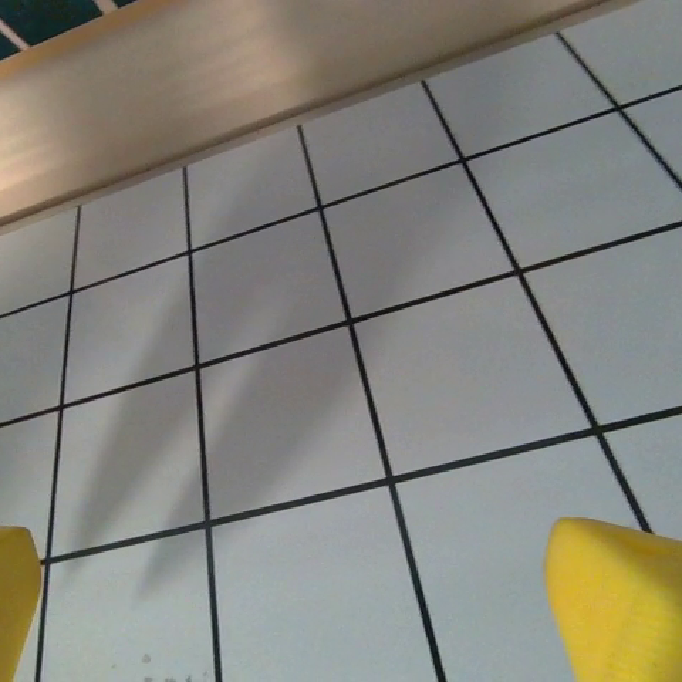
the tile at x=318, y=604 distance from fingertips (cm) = 19
